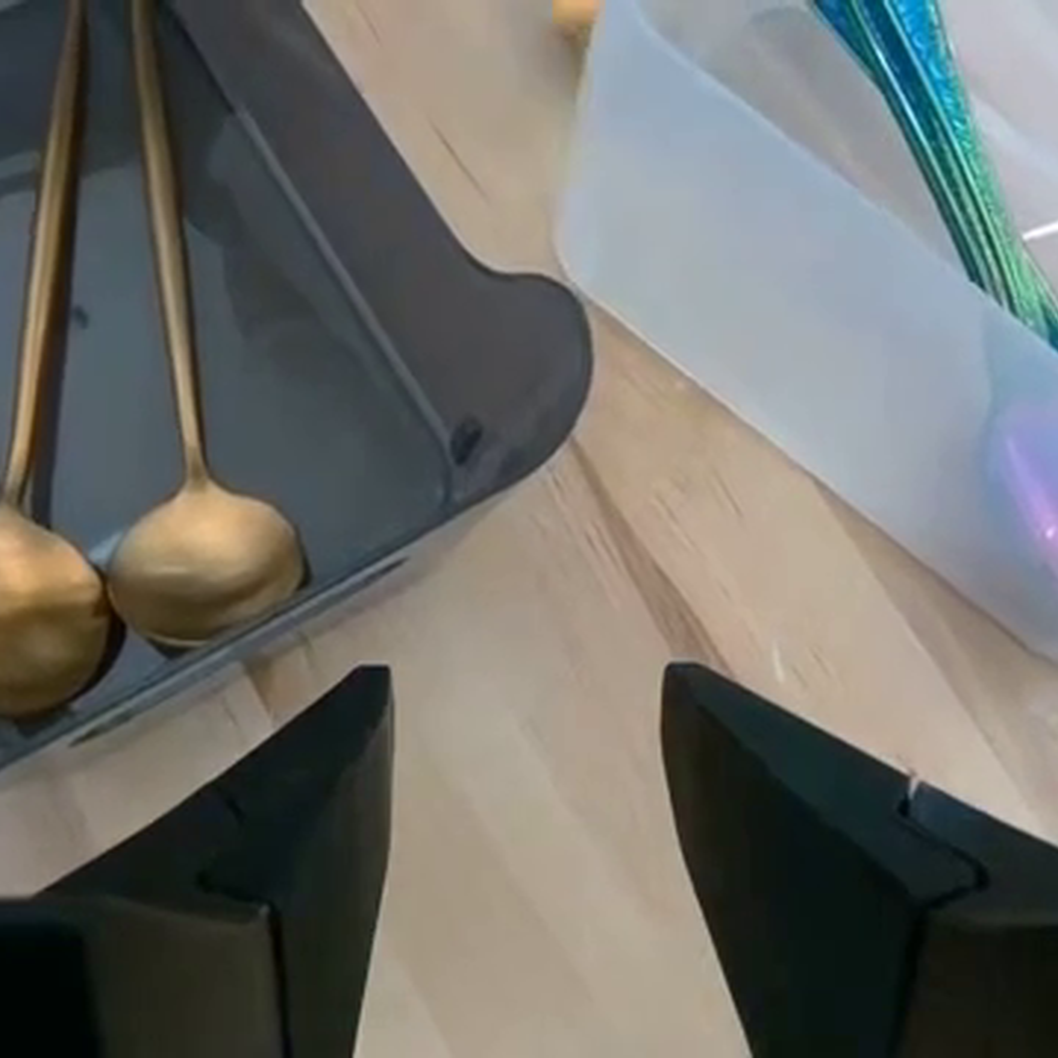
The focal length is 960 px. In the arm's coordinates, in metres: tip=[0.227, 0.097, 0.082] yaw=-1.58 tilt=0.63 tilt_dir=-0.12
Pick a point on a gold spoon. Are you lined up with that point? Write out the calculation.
Gold spoon: at (207, 559)
Where the gripper would land if lowered straight down: (465, 744)
Error right in the image ≈ -0.053 m
Error up in the image ≈ 0.034 m
Image right, in the arm's axes = (cos(yaw), sin(yaw)) = (cos(-1.58), sin(-1.58)) = (-0.009, -1.000)
Image up, in the arm's axes = (-sin(yaw), cos(yaw)) = (1.000, -0.009)
Move = error right × image right + error up × image up = -0.053 × (-0.009, -1.000) + 0.034 × (1.000, -0.009) = (0.034, 0.053) m
Target = tip + move = (0.227, 0.097) + (0.034, 0.053) = (0.261, 0.150) m
Distance to move = √(0.034² + 0.053²) = 0.063 m
Lined up (within 0.02 m)? 0.063 ≥ 0.02, so no
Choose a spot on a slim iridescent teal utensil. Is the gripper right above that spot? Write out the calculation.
Slim iridescent teal utensil: at (965, 177)
Where the gripper would land if lowered straight down: (465, 744)
Error right in the image ≈ 0.121 m
Error up in the image ≈ 0.135 m
Image right, in the arm's axes = (cos(yaw), sin(yaw)) = (cos(-1.58), sin(-1.58)) = (-0.009, -1.000)
Image up, in the arm's axes = (-sin(yaw), cos(yaw)) = (1.000, -0.009)
Move = error right × image right + error up × image up = 0.121 × (-0.009, -1.000) + 0.135 × (1.000, -0.009) = (0.134, -0.122) m
Target = tip + move = (0.227, 0.097) + (0.134, -0.122) = (0.361, -0.025) m
Distance to move = √(0.134² + (-0.122)²) = 0.181 m
Lined up (within 0.02 m)? 0.181 ≥ 0.02, so no
